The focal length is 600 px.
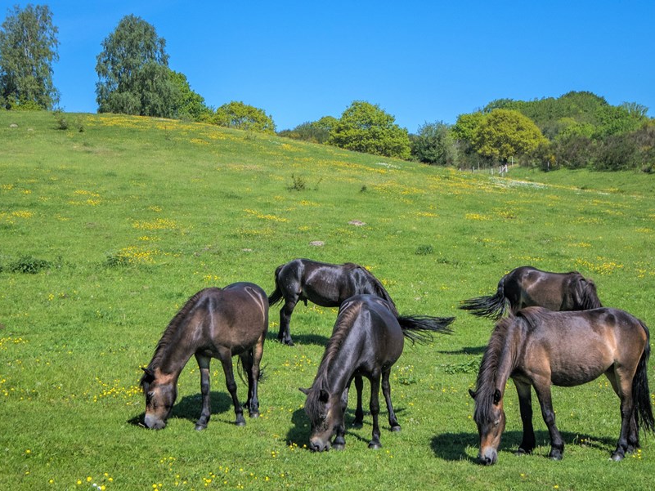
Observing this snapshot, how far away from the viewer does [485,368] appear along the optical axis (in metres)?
8.42

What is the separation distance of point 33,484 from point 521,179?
62.2m

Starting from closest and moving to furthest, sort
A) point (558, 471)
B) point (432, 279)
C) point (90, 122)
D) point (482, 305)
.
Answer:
1. point (558, 471)
2. point (482, 305)
3. point (432, 279)
4. point (90, 122)

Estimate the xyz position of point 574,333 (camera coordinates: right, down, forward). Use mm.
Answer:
(3774, 1350, 9138)

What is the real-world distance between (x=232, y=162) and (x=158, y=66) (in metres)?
34.7

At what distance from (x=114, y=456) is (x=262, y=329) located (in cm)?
341

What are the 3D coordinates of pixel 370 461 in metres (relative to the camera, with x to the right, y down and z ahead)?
(0.62, 3.11, 8.58)

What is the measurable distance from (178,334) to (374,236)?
19934 millimetres

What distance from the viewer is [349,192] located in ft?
132

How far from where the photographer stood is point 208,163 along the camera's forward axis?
152 ft

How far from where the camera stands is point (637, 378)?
9.42 meters

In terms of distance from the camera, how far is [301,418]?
10485 millimetres

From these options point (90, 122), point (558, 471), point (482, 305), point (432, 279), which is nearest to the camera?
point (558, 471)

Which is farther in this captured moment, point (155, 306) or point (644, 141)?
point (644, 141)

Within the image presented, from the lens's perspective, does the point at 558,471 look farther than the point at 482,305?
No

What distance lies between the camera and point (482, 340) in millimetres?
16607

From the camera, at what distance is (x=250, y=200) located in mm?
35503

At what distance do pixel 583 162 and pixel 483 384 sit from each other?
65616 mm

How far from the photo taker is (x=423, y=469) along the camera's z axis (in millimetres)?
8366

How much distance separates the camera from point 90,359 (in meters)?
12.9

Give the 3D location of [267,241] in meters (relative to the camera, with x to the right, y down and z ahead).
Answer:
(-2.69, -0.18, 26.99)

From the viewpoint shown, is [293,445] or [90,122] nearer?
[293,445]

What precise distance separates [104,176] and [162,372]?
32232 mm
